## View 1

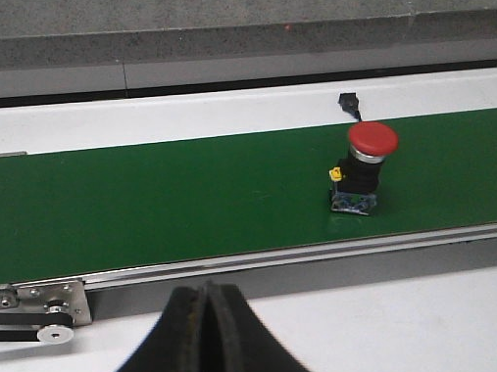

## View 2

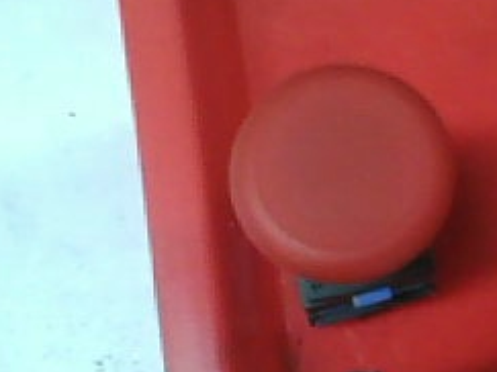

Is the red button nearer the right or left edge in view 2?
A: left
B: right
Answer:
B
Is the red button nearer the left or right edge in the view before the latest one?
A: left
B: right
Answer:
B
